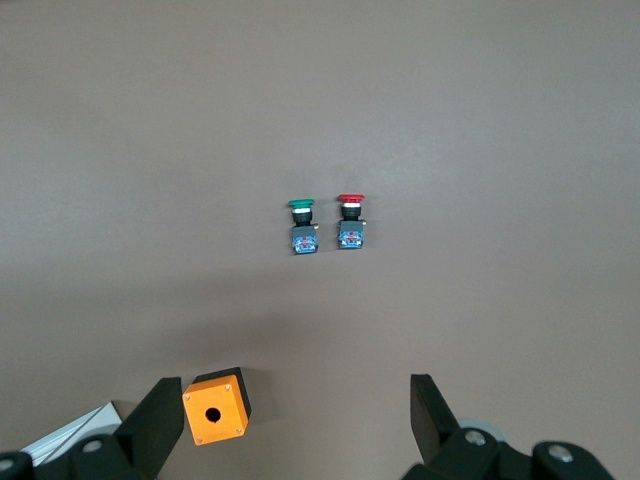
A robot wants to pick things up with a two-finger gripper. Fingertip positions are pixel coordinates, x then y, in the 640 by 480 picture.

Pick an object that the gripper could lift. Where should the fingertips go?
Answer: [[286, 228], [323, 224]]

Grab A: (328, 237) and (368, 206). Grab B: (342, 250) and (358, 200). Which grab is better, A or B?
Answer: A

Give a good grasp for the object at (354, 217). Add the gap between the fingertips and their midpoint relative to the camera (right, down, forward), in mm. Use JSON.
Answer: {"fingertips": [[331, 222], [370, 222]], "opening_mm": 57, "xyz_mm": [42, -29, 574]}

